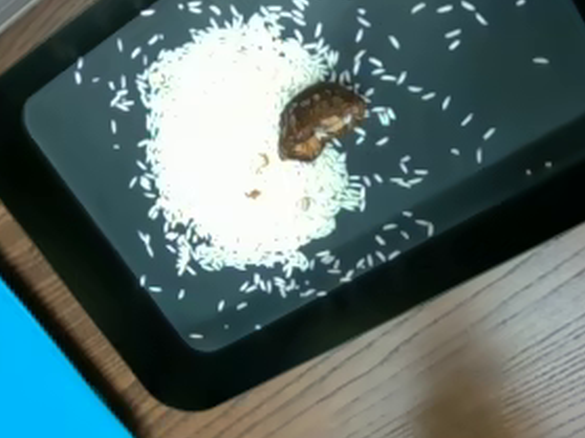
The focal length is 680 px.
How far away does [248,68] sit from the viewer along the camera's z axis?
31.5cm

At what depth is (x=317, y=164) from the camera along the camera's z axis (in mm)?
326

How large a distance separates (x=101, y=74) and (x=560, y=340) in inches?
10.38

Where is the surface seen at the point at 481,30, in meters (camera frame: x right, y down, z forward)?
(0.082, -0.083, 0.300)

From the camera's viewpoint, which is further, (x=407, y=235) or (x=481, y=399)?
(x=481, y=399)

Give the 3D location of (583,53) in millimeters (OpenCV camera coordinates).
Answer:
(126, -72, 299)

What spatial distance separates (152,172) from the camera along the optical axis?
33.9 centimetres

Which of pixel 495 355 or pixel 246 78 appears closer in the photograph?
pixel 246 78

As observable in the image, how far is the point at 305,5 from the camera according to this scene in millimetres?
303

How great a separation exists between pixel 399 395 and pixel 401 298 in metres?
0.071

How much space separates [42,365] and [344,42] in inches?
9.79

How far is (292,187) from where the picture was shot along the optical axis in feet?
1.087

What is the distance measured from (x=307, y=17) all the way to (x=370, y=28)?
1.12 inches

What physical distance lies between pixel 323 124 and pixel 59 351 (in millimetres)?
196

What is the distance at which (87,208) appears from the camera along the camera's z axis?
35.0 cm

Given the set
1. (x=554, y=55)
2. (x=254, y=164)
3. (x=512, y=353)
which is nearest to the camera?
(x=554, y=55)

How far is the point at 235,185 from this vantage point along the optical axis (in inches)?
13.19

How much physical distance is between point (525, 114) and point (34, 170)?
0.239m

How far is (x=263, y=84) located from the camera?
31.7 cm

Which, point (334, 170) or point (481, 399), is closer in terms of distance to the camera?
point (334, 170)

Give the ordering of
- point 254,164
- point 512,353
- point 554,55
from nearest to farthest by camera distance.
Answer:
point 554,55
point 254,164
point 512,353

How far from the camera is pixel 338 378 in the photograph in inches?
14.61

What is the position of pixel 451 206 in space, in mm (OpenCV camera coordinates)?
(76, -6, 329)
